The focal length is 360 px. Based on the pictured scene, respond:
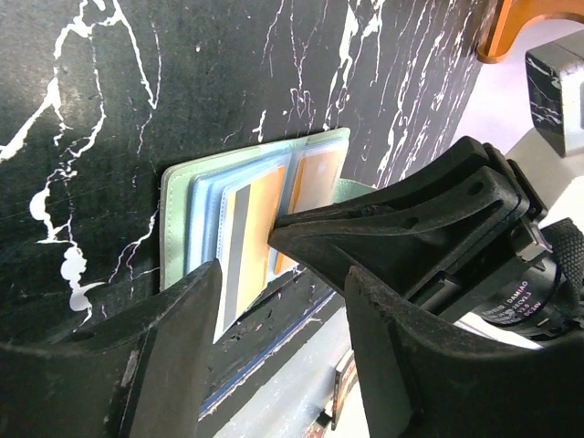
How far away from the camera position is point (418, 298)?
182mm

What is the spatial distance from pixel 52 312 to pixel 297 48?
15.3cm

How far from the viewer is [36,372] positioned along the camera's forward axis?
45 millimetres

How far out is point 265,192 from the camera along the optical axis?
0.18 m

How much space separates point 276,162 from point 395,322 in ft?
0.40

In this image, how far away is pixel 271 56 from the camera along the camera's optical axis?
0.16 m

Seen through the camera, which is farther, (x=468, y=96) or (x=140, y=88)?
(x=468, y=96)

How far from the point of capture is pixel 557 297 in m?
0.18

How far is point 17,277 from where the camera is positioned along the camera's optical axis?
0.11 meters

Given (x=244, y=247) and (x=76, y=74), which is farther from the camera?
(x=244, y=247)

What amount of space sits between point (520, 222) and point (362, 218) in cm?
7.1

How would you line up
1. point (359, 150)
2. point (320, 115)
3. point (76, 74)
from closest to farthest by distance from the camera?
point (76, 74), point (320, 115), point (359, 150)

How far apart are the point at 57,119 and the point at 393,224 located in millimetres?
144

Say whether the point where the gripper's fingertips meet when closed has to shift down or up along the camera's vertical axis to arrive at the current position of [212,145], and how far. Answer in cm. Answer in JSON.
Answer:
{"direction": "up", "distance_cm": 5.1}

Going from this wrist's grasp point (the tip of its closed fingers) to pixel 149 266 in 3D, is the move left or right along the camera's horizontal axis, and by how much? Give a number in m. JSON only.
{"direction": "left", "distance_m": 0.056}

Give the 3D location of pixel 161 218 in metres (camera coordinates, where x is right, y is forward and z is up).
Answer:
(-0.050, 0.142, 0.001)

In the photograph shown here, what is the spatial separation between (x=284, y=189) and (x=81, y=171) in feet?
0.37

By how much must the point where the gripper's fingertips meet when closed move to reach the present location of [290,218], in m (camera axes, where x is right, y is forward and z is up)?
(0.005, 0.061, 0.021)

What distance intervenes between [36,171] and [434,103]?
44.9 cm

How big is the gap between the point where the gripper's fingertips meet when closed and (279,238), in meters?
0.06

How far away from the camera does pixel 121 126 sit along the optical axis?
11.5cm

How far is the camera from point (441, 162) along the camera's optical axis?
0.19 metres

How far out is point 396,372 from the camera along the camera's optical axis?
3.03 inches

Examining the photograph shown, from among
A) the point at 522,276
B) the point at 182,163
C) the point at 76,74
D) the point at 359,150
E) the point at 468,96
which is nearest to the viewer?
the point at 76,74

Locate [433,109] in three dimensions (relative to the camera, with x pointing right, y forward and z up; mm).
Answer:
(189, 453, 143)

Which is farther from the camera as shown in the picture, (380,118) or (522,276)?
(380,118)

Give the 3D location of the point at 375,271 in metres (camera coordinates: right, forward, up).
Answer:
(0.049, 0.196, -0.027)
